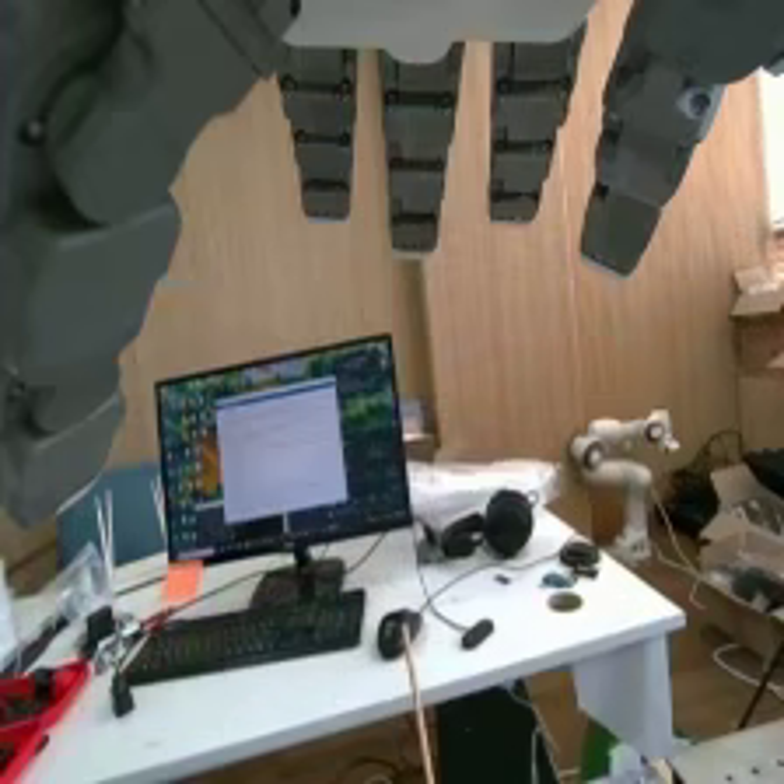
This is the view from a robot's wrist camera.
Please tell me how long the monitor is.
~537 millimeters
